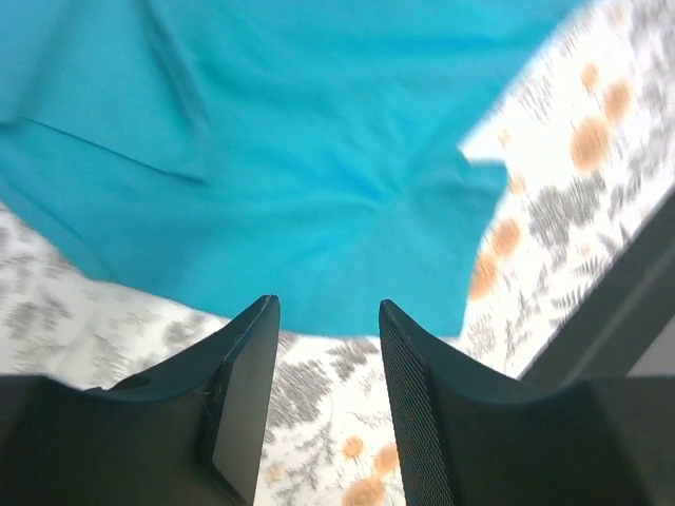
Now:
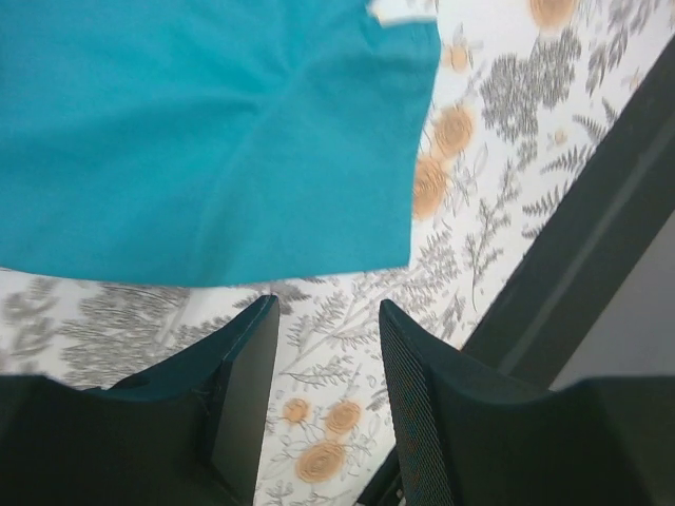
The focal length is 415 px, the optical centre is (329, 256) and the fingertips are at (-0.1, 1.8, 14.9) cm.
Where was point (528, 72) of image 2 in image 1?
[565, 198]
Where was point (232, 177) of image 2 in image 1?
[348, 256]
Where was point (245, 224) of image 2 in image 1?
[348, 290]
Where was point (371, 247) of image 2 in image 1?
[434, 318]
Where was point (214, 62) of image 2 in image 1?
[352, 176]
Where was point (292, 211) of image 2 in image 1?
[382, 284]
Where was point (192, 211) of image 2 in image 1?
[315, 276]
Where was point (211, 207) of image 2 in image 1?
[329, 275]
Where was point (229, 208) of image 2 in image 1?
[340, 277]
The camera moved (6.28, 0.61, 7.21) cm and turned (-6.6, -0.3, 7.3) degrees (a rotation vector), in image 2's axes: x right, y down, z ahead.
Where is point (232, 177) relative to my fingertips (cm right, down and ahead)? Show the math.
Same point in image 1: (348, 256)
Lens distortion: small
Without the rotation = (348, 256) rotated by (6.6, 0.3, -7.3) degrees = (347, 206)
Disparity in x = 347 − 232 = 115 px
Pixels from centre = 347 − 329 = 18 px
Depth = (focal length × move right − pixels from centre × move ahead) / disparity = (415 × 6.28 − 18 × 7.21) / 115 = (2606.2 − 129.78) / 115 = 2476.42 / 115 = 21.5 cm
Right of the camera = (x − centre x) × depth / focal length = (232 − 329) × 21.5 / 415 = -5.0 cm
Down from the camera = (y − centre y) × depth / focal length = (177 − 256) × 21.5 / 415 = -4.1 cm
From the fingertips = (right, down, depth) − fingertips = (-5.0, -4.1, 21.5) − (-0.1, 1.8, 14.9) = (-4.9, -5.9, 6.6) cm
If I closed now, would that point be between the fingertips? no
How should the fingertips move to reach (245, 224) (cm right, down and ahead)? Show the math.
Same point in image 1: (348, 290)
Lens distortion: small
Without the rotation = (348, 290) rotated by (6.6, 0.3, -7.3) degrees = (351, 239)
Disparity in x = 351 − 245 = 106 px
Pixels from centre = 351 − 329 = 22 px
Depth = (focal length × move right − pixels from centre × move ahead) / disparity = (415 × 6.28 − 22 × 7.21) / 106 = (2606.2 − 158.62) / 106 = 2447.58 / 106 = 23.1 cm
Right of the camera = (x − centre x) × depth / focal length = (245 − 329) × 23.1 / 415 = -4.7 cm
Down from the camera = (y − centre y) × depth / focal length = (224 − 256) × 23.1 / 415 = -1.8 cm
From the fingertips = (right, down, depth) − fingertips = (-4.7, -1.8, 23.1) − (-0.1, 1.8, 14.9) = (-4.6, -3.6, 8.2) cm
If I closed now, would that point be between the fingertips? no
